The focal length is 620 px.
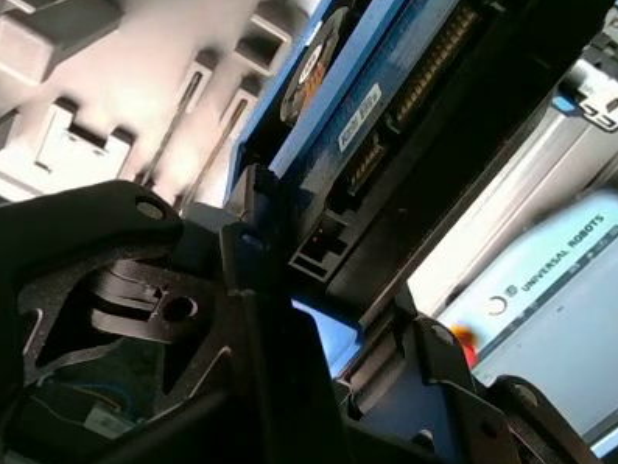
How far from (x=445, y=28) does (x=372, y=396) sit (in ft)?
0.229

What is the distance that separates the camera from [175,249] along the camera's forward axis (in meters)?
0.112

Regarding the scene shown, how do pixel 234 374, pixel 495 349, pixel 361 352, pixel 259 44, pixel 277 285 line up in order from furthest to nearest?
pixel 495 349
pixel 259 44
pixel 361 352
pixel 277 285
pixel 234 374

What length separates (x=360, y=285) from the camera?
127 mm

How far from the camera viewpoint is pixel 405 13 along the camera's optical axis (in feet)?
0.423

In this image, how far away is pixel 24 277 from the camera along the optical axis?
81 mm

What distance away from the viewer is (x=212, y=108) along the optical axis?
0.459 meters

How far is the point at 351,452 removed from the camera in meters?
0.078

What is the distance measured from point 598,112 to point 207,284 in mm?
297

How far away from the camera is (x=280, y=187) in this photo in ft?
0.496

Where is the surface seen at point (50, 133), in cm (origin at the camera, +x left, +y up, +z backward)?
(19.6, 7.5, -46.0)

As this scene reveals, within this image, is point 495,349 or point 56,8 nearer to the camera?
point 56,8

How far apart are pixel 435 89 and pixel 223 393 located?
0.064 m

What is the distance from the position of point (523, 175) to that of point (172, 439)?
1.519 feet

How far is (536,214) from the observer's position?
0.507m

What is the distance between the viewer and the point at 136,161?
47.7 centimetres

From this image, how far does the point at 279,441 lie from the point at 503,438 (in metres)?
0.041

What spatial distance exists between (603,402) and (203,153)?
0.417 meters

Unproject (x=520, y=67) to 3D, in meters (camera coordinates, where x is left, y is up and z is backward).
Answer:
(-0.035, 0.027, -0.108)

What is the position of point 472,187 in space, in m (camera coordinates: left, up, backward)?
(-0.030, 0.008, -0.118)

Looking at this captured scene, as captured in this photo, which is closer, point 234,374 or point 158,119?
point 234,374

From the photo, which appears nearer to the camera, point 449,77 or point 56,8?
point 449,77

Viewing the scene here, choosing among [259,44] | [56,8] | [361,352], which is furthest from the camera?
[259,44]
